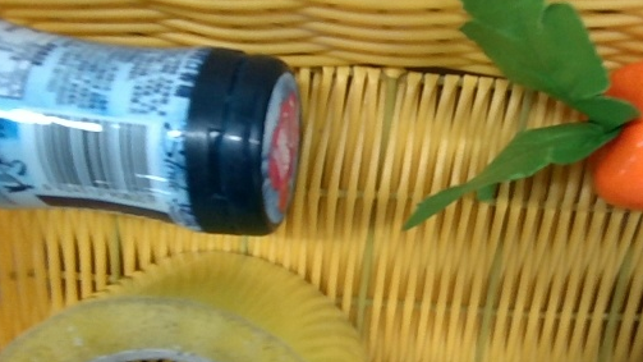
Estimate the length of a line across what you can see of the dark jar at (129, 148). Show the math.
Physical size ≈ 4.1 cm
Opposite edges: (122, 212), (142, 48)
Size in the image = √((142 - 122)² + (212 - 48)²) = 165 px
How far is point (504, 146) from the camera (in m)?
0.16
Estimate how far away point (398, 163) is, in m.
0.16
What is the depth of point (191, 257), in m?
0.17
